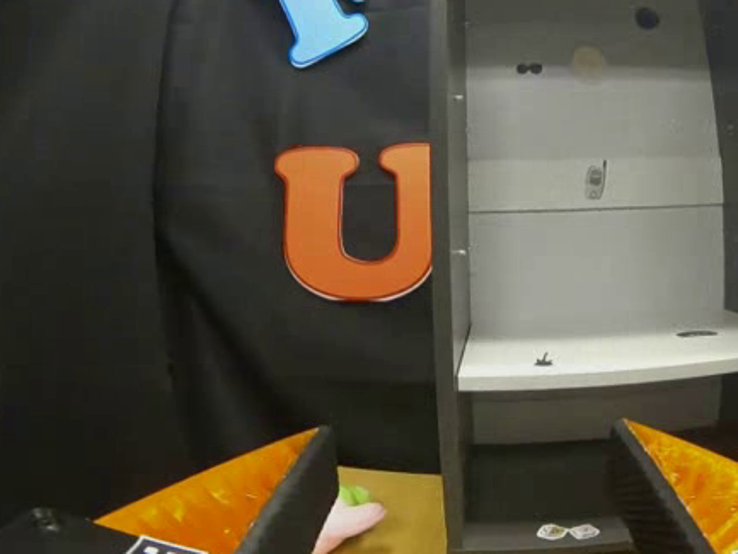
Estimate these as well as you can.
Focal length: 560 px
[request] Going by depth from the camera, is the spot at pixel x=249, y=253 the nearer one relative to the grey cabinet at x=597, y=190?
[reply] No.
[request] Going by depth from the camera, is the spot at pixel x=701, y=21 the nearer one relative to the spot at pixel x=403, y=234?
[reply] Yes.
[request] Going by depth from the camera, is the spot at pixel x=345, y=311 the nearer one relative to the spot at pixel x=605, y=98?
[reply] No.
